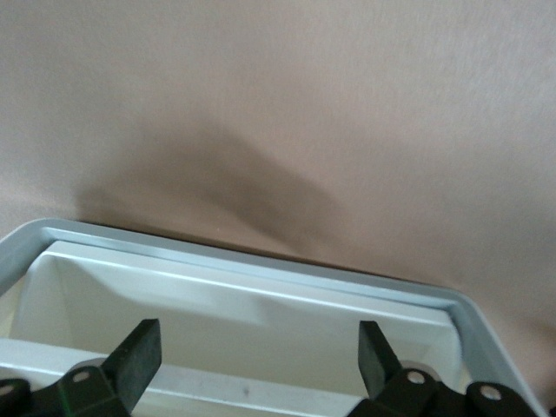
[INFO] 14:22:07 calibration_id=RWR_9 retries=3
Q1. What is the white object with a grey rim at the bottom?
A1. Container

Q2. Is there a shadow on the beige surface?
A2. Yes, there is.

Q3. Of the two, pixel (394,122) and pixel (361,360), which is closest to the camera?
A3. Pixel (361,360)

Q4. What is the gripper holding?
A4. The gripper doesn't appear to be holding anything.

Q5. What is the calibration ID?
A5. The calibration ID is RWR_9.

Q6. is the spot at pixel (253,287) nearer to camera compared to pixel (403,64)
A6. No

